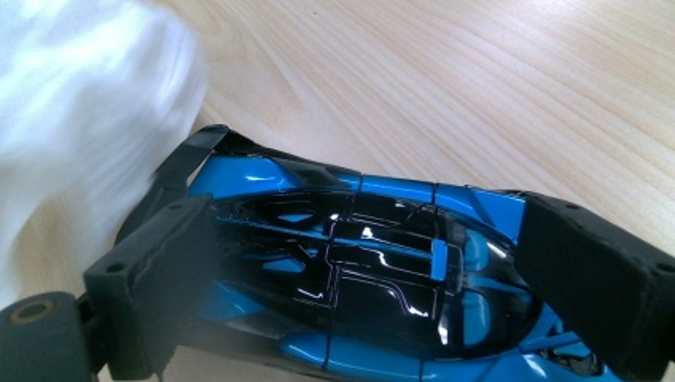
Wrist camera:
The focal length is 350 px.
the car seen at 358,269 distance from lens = 0.091 metres.
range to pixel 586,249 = 0.068 metres.
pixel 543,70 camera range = 0.179 metres.
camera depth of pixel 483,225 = 0.108 metres.
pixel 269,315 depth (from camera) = 0.092 metres.
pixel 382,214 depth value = 0.100 metres.
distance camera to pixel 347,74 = 0.180 metres.
